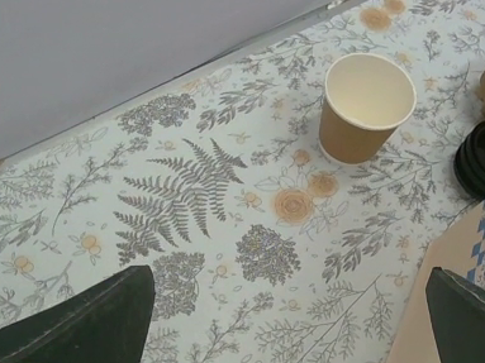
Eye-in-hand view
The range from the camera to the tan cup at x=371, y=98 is 50.4 cm.
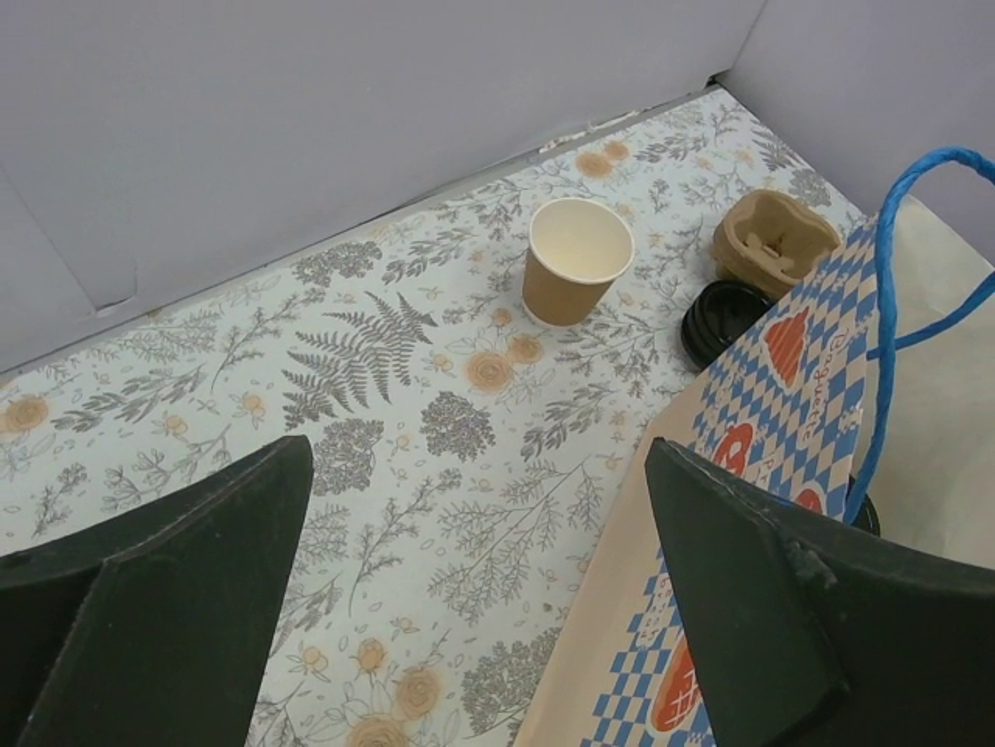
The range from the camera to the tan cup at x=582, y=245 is 53.4 cm.
